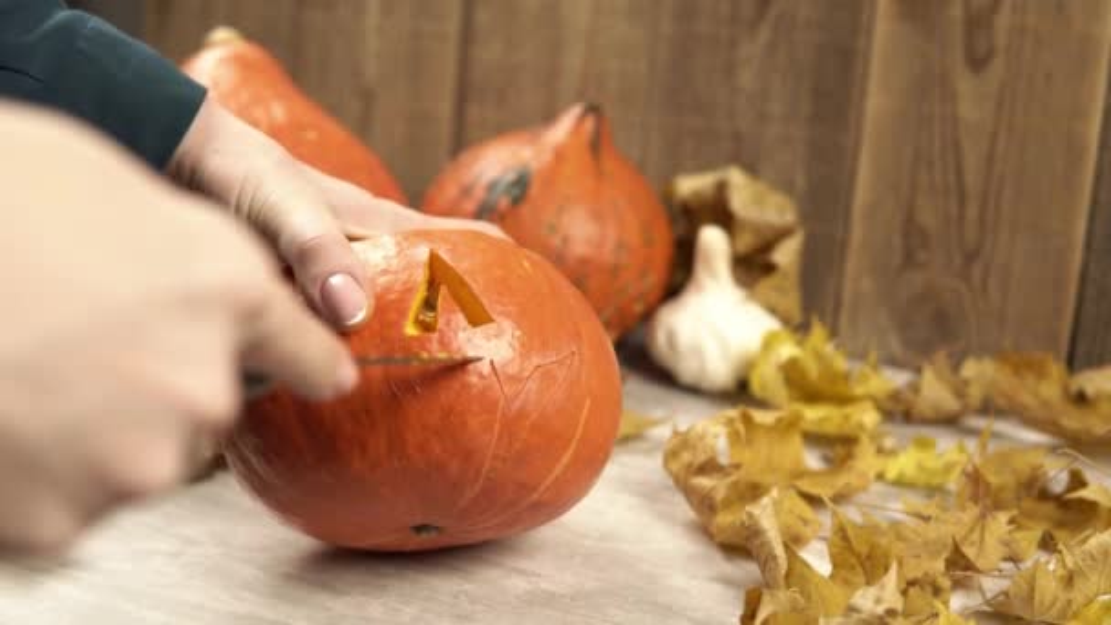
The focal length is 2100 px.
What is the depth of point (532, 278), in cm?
101.5
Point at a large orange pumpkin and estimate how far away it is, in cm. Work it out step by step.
Position in the image: (446, 413)
Opposite edges: (271, 505), (596, 322)
Size in pixels = √((596 - 271)² + (505 - 322)²) = 373 px
Physical size ≈ 17.4 cm
Distance from the camera = focal length × physical size / size in pixels = 2100 × 17.4 / 373 = 98.0 cm
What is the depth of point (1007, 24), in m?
1.420
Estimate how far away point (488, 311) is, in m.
0.985
